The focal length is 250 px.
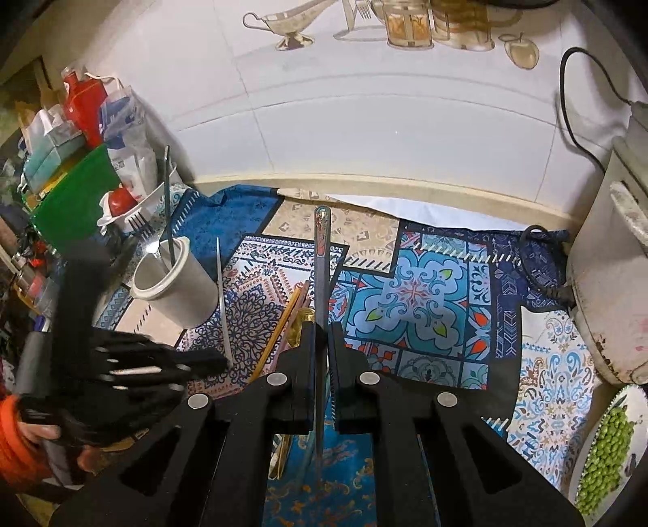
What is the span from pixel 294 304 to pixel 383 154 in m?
0.243

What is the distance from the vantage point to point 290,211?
0.414 m

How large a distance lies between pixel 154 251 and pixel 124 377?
8.33 inches

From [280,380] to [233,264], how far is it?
0.312 metres

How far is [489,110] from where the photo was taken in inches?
8.13

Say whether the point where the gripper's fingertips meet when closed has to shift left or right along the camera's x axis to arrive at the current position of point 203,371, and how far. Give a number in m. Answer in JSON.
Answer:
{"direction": "left", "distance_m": 0.091}

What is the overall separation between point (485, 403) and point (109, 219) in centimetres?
66.5

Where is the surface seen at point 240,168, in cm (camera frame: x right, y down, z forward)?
(-15.0, -19.4, 44.5)

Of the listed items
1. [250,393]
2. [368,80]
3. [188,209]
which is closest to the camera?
[250,393]

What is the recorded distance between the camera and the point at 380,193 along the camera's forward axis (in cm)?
36.0

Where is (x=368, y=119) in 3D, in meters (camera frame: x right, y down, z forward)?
(0.070, -0.201, 0.291)

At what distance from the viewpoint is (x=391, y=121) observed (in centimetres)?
28.0

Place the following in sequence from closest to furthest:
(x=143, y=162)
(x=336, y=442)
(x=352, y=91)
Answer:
(x=336, y=442) < (x=352, y=91) < (x=143, y=162)

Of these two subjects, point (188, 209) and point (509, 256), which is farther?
point (188, 209)

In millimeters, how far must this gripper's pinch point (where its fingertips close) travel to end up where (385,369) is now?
130

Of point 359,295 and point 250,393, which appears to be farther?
point 359,295

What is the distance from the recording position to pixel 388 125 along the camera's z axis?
0.286m

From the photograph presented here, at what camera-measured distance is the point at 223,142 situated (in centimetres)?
40.3

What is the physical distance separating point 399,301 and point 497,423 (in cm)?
17.6

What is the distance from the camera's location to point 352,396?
0.073m

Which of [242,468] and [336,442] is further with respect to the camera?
[336,442]

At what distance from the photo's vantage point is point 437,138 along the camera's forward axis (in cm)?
27.2

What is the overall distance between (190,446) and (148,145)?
1.825 ft

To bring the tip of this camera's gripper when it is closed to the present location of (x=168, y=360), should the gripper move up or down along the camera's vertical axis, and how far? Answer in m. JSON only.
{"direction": "down", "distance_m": 0.038}

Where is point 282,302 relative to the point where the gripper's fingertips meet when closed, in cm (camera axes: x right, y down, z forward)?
(-4.4, 0.5, 17.4)

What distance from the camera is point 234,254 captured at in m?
0.377

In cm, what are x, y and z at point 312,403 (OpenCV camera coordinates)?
(-0.2, 4.4, 7.2)
